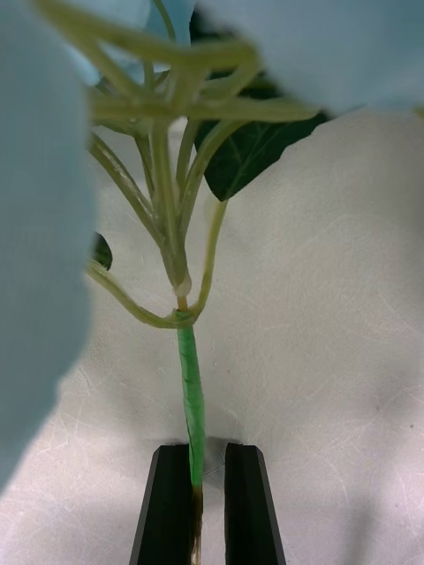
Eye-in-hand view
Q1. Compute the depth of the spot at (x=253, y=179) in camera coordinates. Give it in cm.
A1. 9.0 centimetres.

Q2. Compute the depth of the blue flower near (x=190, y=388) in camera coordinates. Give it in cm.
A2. 9.8 centimetres.

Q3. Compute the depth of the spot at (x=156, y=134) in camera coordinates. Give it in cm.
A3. 8.0 centimetres.

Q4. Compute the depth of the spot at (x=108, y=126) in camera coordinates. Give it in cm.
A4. 8.0 centimetres.

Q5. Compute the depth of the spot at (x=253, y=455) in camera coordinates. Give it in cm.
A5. 9.7 centimetres.

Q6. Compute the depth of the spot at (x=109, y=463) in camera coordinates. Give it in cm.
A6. 10.1 centimetres.

